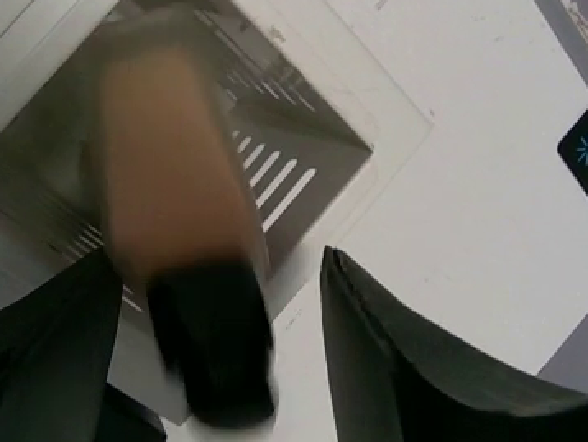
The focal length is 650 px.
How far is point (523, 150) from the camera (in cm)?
35.6
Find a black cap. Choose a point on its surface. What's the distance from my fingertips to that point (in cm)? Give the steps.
Where the fingertips would meet: pixel (219, 260), depth ≈ 14.9 cm
Black cap: pixel (207, 303), depth ≈ 11.6 cm
Forward = object depth - fingertip depth = 11.6 - 14.9 = -3.3 cm
Right of the fingertips ≈ -0.1 cm
Down from the fingertips ≈ 0.4 cm
Straight-line distance = √(forward² + right² + down²) = √((-3.3)² + (-0.1)² + 0.4²) = 3.3 cm
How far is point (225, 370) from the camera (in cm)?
11.3
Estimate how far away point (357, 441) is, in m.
0.105
